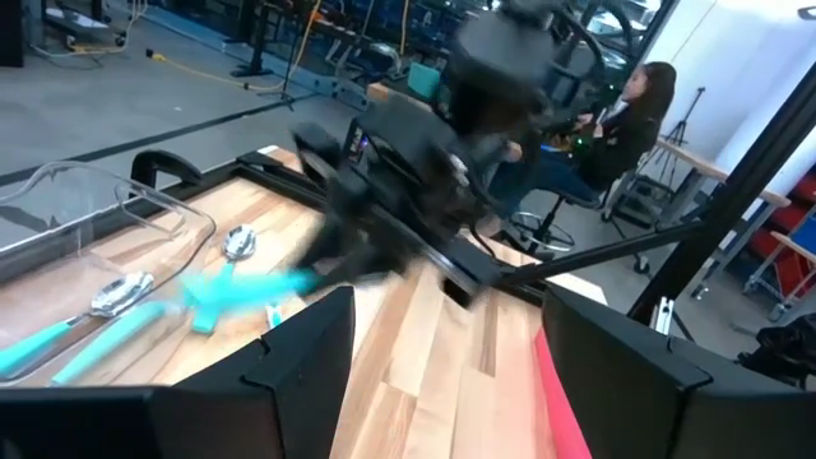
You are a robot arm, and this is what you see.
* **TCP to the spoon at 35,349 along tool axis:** 17.8 cm
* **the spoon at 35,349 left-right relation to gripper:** Left
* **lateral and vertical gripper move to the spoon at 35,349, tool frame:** 31.3 cm left / 14.4 cm down
